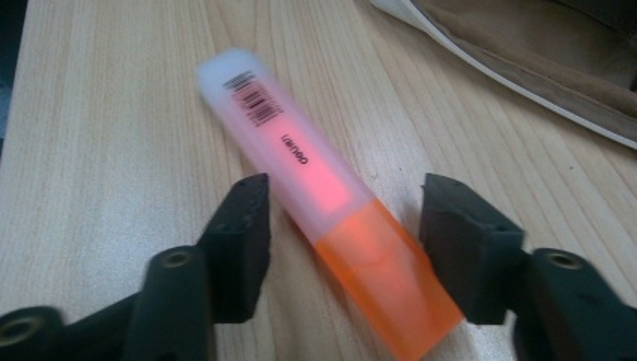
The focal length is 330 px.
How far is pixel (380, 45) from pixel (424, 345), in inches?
The distance is about 4.6in.
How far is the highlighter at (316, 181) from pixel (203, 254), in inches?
The distance is about 1.8in.
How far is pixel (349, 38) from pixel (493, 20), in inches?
The distance is about 2.5in.
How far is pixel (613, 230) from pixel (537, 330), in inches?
The distance is about 2.9in.
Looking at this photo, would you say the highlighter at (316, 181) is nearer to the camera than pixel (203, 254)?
no
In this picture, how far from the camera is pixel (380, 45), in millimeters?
141mm from the camera.
